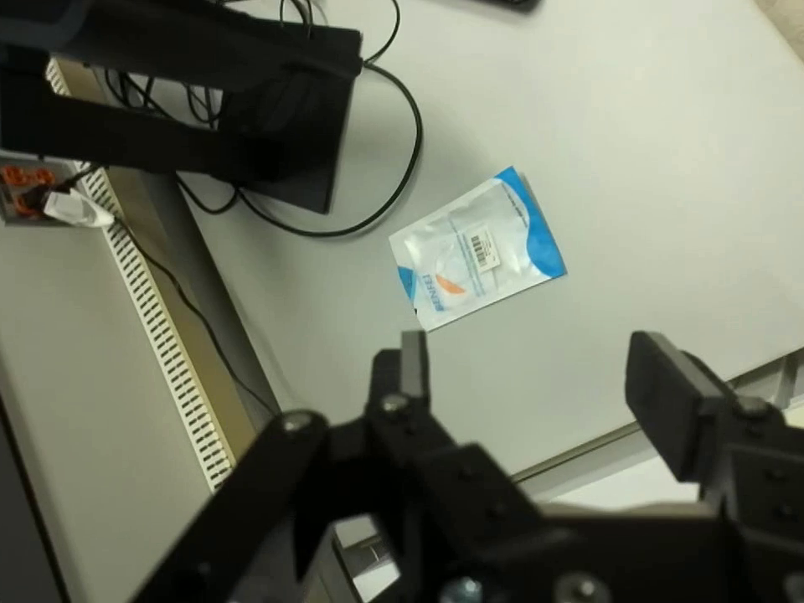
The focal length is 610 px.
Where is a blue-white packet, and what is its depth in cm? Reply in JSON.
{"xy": [474, 252], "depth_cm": 75.7}
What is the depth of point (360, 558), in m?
0.813
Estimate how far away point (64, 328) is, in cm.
78.9
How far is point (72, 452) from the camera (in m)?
0.729
